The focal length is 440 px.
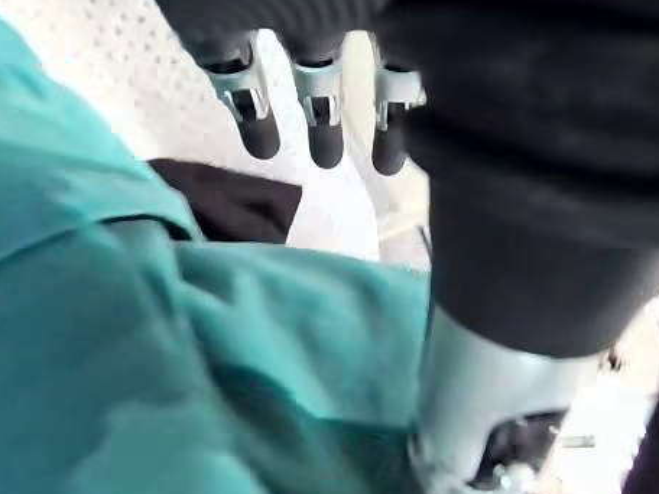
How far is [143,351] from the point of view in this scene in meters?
0.09

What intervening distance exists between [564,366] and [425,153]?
0.04m

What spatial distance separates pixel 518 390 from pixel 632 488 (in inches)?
0.76

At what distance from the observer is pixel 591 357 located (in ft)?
0.22

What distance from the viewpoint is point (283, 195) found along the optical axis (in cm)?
36.4

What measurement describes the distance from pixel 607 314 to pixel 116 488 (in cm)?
8.6

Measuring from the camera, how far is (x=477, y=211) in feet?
0.20

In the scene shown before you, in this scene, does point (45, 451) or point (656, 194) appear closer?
point (656, 194)

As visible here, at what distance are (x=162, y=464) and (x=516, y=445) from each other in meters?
0.07

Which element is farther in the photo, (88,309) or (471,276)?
(88,309)

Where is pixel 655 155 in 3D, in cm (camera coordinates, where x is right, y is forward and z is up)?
(4.1, 5.2, 1.1)

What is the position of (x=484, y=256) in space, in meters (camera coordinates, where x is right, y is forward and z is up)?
(0.023, 0.062, -0.001)

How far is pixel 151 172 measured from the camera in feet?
0.48

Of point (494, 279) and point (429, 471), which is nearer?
point (494, 279)

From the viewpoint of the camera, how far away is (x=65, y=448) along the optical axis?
0.08m

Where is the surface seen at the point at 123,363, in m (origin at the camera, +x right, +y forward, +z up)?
(-0.040, 0.088, -0.022)

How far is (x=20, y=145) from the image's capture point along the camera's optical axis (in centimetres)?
11.5

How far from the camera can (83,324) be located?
90 mm

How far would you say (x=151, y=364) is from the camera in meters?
0.09

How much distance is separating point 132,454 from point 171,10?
0.08m

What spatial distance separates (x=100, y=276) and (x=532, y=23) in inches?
3.60
